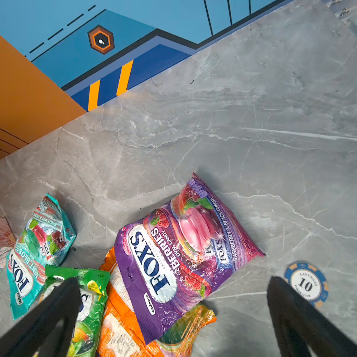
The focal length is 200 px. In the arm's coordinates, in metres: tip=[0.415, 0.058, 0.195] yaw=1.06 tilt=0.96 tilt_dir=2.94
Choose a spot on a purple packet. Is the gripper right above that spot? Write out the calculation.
Purple packet: at (181, 256)
Going straight down, the gripper lands at: (227, 276)
Error right in the picture ~ -0.052 m
Error up in the picture ~ 0.021 m
Picture right, in the arm's axes = (cos(yaw), sin(yaw)) = (cos(1.06), sin(1.06)) = (0.489, 0.872)
Picture up, in the arm's axes = (-sin(yaw), cos(yaw)) = (-0.872, 0.489)
Move = error right * picture right + error up * picture up = -0.052 * (0.489, 0.872) + 0.021 * (-0.872, 0.489) = (-0.044, -0.035) m
New position = tip + move = (0.415, 0.058) + (-0.044, -0.035) = (0.371, 0.023) m
Distance to move = sqrt((-0.044)**2 + (-0.035)**2) = 0.056 m
Lined up (within 0.02 m)? 0.056 >= 0.02, so no
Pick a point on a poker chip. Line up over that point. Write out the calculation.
Poker chip: at (306, 283)
Going straight down, the gripper lands at: (227, 276)
Error right in the picture ~ 0.080 m
Error up in the picture ~ -0.006 m
Picture right, in the arm's axes = (cos(yaw), sin(yaw)) = (cos(1.06), sin(1.06)) = (0.489, 0.872)
Picture up, in the arm's axes = (-sin(yaw), cos(yaw)) = (-0.872, 0.489)
Move = error right * picture right + error up * picture up = 0.080 * (0.489, 0.872) + (-0.006) * (-0.872, 0.489) = (0.044, 0.067) m
New position = tip + move = (0.415, 0.058) + (0.044, 0.067) = (0.459, 0.125) m
Distance to move = sqrt(0.044**2 + 0.067**2) = 0.080 m
Lined up before the move (within 0.02 m)? 0.080 >= 0.02, so no
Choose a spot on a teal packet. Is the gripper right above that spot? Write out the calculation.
Teal packet: at (33, 256)
Going straight down, the gripper lands at: (227, 276)
Error right in the picture ~ -0.337 m
Error up in the picture ~ 0.029 m
Picture right, in the arm's axes = (cos(yaw), sin(yaw)) = (cos(1.06), sin(1.06)) = (0.489, 0.872)
Picture up, in the arm's axes = (-sin(yaw), cos(yaw)) = (-0.872, 0.489)
Move = error right * picture right + error up * picture up = -0.337 * (0.489, 0.872) + 0.029 * (-0.872, 0.489) = (-0.190, -0.280) m
New position = tip + move = (0.415, 0.058) + (-0.190, -0.280) = (0.225, -0.222) m
Distance to move = sqrt((-0.190)**2 + (-0.280)**2) = 0.338 m
Lined up (within 0.02 m)? 0.338 >= 0.02, so no
